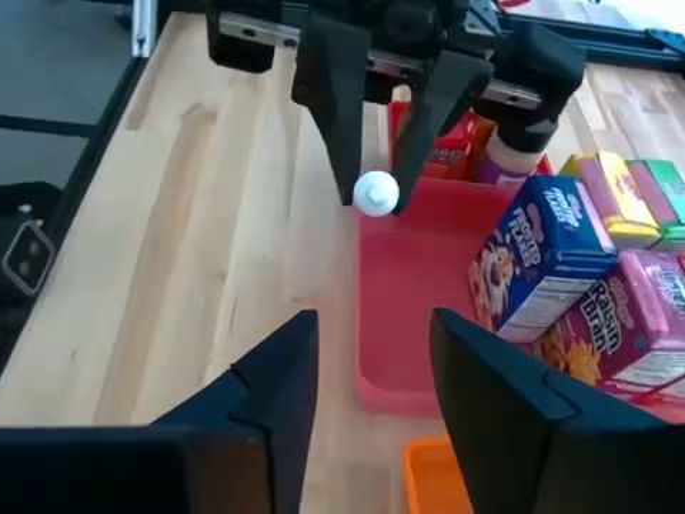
**How far is the green box near (675, 203) from the end effector fingertips (cm)?**
30.6 centimetres

**How far ahead of the fingertips, along the gripper's axis, is the yellow box near (614, 194) (cm)?**
21.1 centimetres

**Relative to the hand, does the pink box near (635, 321) fall on the left or right?**
right

**How far is the yellow box near (614, 194) displaced sideways from the gripper fingers (cm)?**
right by 17.4 centimetres

**Let me know the depth of the pink box near (635, 321). Answer in cm.**
26.7 centimetres

